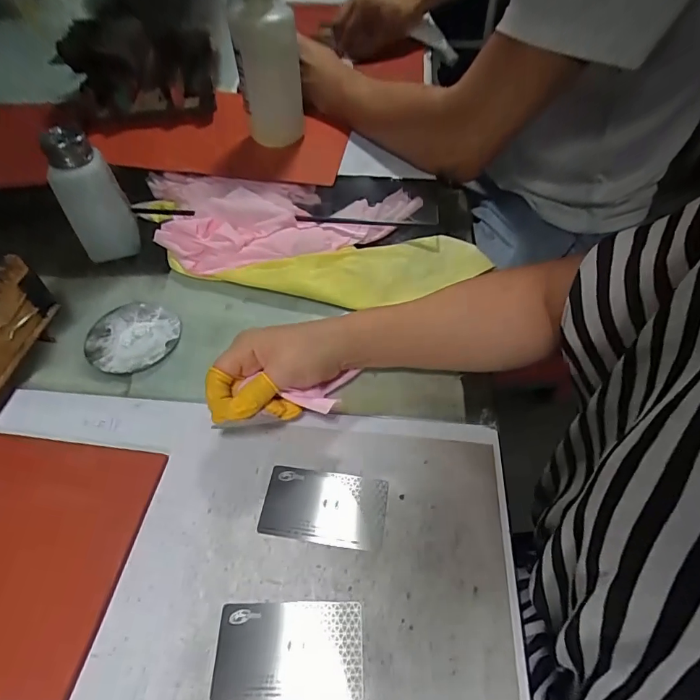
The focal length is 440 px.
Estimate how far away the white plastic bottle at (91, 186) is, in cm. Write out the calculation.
Edge pixels: (52, 127), (124, 258)
Physical size ≈ 15.0 cm
Size in the image = √((124 - 52)² + (258 - 127)²) = 149 px
Distance = focal length × physical size / size in the image = 440 × 15.0 / 149 = 44.3 cm
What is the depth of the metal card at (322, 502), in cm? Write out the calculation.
Edge pixels: (264, 498), (385, 517)
Physical size ≈ 8.8 cm
Size in the image = √((385 - 264)² + (517 - 498)²) = 122 px
Distance = focal length × physical size / size in the image = 440 × 8.8 / 122 = 31.7 cm
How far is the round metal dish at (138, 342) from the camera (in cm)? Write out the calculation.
Edge pixels: (85, 338), (179, 338)
Physical size ≈ 8.8 cm
Size in the image = 179 - 85 = 94 px
Distance = focal length × physical size / size in the image = 440 × 8.8 / 94 = 41.2 cm
